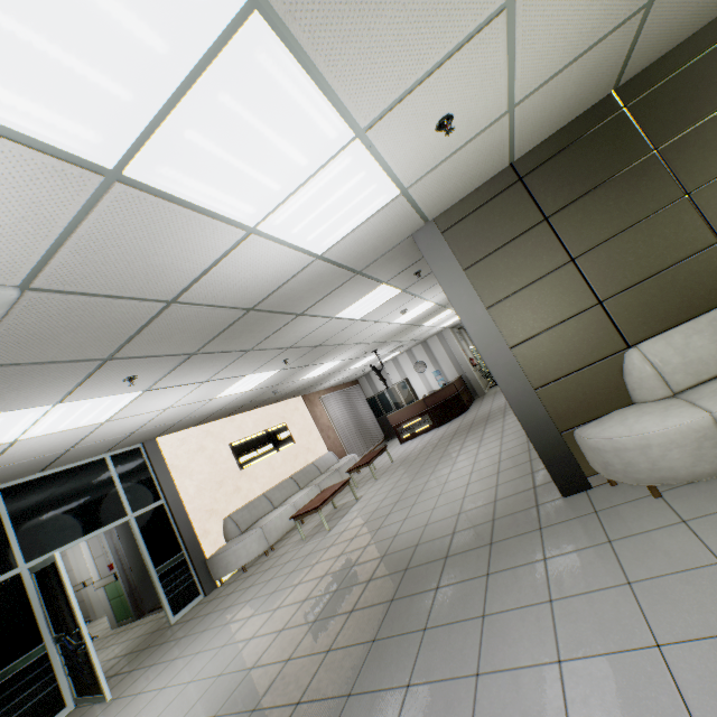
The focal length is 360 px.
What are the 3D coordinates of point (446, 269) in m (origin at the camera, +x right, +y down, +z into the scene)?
(0.99, -1.00, 4.04)

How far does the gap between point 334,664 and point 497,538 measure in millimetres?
1872

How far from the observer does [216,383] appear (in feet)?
19.8

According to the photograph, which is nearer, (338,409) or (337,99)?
(337,99)

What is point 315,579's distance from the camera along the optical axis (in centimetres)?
498

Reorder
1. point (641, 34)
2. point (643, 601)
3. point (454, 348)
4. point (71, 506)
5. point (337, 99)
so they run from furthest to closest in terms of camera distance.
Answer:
point (454, 348) > point (71, 506) > point (641, 34) > point (643, 601) > point (337, 99)

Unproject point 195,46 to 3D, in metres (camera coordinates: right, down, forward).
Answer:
(-0.64, -1.22, 1.40)

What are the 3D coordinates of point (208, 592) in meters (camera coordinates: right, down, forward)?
(-2.93, 4.58, 7.03)

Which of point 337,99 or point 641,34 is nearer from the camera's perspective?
point 337,99

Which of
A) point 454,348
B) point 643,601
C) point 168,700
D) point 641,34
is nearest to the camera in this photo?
point 643,601

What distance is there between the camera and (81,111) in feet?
4.65

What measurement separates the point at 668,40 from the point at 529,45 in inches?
71.6

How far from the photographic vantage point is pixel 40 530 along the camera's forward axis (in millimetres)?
5543

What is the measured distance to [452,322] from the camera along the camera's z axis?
14578 millimetres

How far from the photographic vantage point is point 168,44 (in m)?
1.35

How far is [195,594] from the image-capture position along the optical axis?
6.91 m

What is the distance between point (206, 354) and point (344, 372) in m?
8.41

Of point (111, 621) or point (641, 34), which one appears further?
point (111, 621)

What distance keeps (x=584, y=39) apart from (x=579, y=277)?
1880mm

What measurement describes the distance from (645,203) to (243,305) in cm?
399

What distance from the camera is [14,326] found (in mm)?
2367

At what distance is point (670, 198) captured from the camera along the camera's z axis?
3.25 metres

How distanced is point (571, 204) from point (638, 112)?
906 mm
